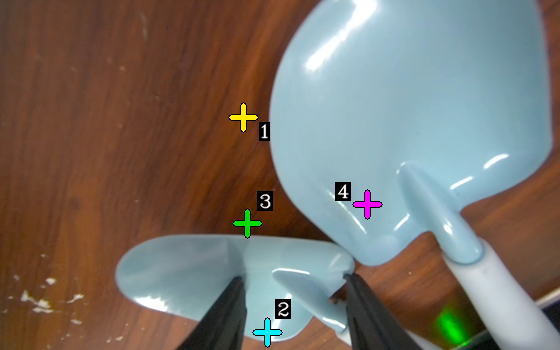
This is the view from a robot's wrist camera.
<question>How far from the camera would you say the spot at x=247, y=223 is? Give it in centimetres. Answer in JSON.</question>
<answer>{"value_cm": 9.2}</answer>
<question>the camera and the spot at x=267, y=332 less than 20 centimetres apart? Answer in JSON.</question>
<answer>{"value": true}</answer>
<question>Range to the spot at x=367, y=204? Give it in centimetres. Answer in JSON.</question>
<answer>{"value_cm": 8.5}</answer>
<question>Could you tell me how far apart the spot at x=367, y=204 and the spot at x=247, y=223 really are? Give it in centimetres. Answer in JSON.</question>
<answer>{"value_cm": 5.5}</answer>
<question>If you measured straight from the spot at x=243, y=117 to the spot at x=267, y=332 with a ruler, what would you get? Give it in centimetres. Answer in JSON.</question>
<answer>{"value_cm": 11.1}</answer>
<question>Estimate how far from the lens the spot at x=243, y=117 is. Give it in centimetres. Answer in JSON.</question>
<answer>{"value_cm": 7.5}</answer>
